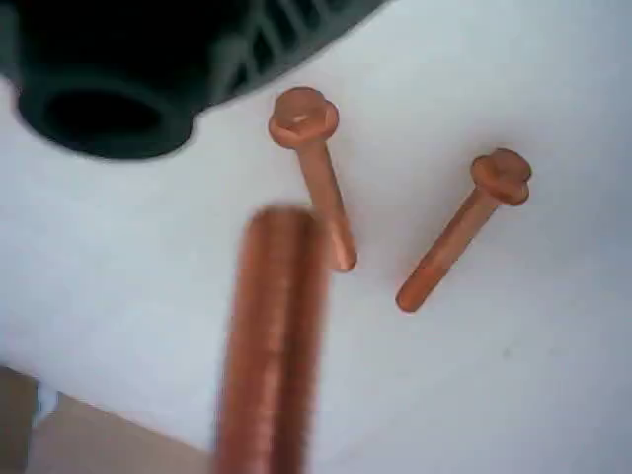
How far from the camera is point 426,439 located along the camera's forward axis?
18.4 centimetres

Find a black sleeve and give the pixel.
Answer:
[99, 111]

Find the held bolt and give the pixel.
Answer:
(272, 336)

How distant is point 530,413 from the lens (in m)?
0.194

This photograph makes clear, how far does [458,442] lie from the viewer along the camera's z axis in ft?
0.601
